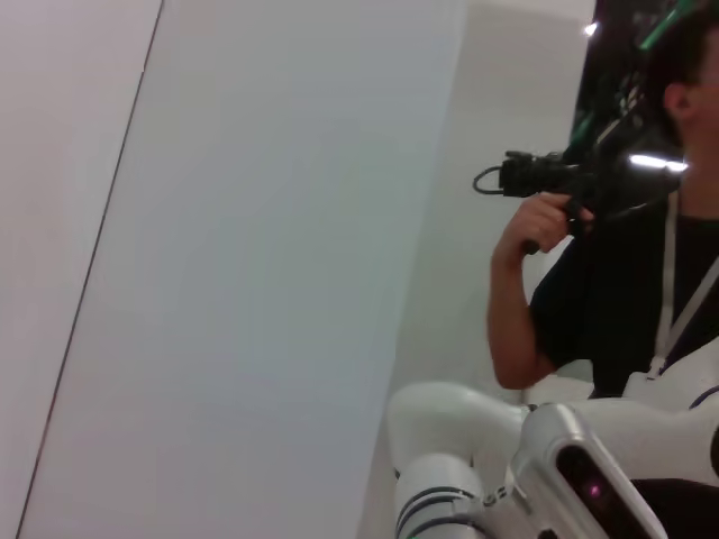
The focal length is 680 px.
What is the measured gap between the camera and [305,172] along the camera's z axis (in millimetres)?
837

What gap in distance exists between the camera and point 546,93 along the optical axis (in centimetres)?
116.5

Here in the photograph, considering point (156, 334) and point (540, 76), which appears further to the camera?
point (540, 76)

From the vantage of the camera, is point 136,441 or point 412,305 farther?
point 412,305

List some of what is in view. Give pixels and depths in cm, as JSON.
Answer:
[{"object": "person", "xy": [584, 281], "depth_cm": 89.9}]

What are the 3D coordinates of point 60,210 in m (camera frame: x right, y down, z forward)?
(-0.308, -0.066, 0.729)

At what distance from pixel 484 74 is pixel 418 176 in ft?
1.32

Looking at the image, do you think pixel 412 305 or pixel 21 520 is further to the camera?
pixel 412 305

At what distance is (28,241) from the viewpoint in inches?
26.85

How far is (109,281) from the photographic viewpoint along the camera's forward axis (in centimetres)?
79.9

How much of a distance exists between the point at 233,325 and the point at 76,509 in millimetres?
262

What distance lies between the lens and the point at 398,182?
2.779 feet

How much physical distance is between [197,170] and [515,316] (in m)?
0.46

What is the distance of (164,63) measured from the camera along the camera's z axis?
32.90 inches

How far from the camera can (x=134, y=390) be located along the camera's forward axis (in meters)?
0.79

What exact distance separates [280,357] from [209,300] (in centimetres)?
10.7

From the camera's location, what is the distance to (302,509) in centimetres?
79.0

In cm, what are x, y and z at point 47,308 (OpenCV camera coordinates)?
(-32.6, 3.8, 73.9)
